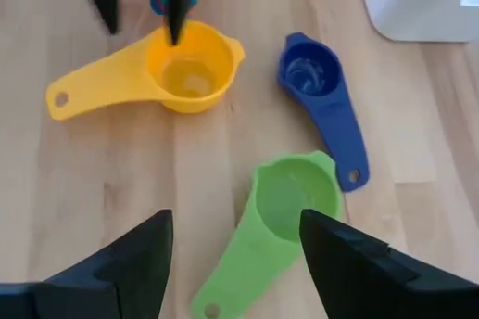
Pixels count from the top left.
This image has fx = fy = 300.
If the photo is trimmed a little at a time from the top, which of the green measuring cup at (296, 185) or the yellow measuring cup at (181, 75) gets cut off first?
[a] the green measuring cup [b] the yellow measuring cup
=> b
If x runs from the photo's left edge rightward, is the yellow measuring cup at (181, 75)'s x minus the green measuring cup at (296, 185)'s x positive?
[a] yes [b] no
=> b
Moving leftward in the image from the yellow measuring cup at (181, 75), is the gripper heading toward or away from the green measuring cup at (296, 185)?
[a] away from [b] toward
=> a
